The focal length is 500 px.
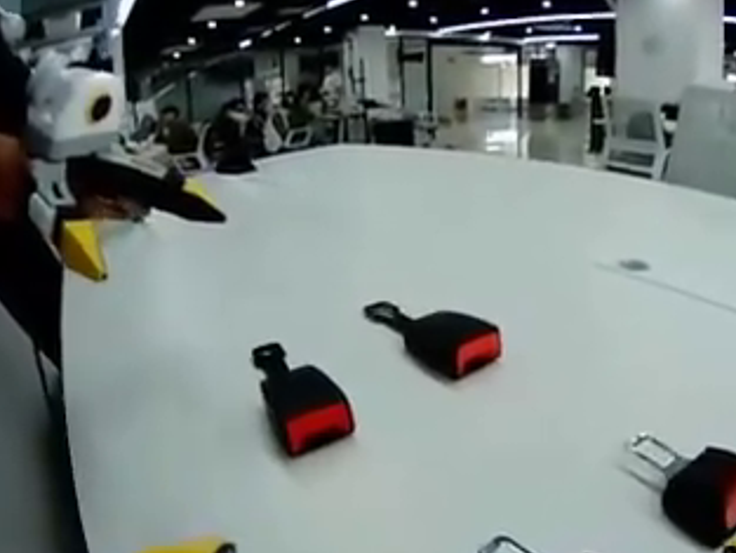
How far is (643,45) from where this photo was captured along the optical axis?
4.133m

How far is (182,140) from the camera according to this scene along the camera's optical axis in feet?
15.648

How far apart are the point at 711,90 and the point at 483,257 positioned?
0.860 metres

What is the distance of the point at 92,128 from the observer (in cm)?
32.7

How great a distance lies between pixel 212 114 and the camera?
237.34 inches

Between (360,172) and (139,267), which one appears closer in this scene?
(139,267)

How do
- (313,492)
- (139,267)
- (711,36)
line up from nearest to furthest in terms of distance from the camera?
(313,492) < (139,267) < (711,36)

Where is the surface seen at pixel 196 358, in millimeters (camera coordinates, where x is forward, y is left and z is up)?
(434, 159, -71)

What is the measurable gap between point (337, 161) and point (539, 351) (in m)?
1.258

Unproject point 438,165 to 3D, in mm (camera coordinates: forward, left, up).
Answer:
(1256, -175, 287)

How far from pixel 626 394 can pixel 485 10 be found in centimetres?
654.8

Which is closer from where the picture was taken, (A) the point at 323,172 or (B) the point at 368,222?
(B) the point at 368,222

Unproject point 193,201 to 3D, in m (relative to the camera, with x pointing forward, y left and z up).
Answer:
(0.381, 0.141, 0.062)

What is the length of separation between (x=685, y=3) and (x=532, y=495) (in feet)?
17.806

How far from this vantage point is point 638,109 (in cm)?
271.6

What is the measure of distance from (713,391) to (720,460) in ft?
0.404

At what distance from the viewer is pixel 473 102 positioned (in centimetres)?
583.7

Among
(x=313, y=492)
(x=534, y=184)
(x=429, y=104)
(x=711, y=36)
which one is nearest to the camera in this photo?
(x=313, y=492)

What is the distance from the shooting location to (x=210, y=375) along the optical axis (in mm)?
402

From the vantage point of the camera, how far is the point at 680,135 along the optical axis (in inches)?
39.38

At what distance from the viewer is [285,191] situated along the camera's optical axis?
1136 mm

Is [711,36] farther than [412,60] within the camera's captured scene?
No

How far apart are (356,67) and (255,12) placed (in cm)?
157.2
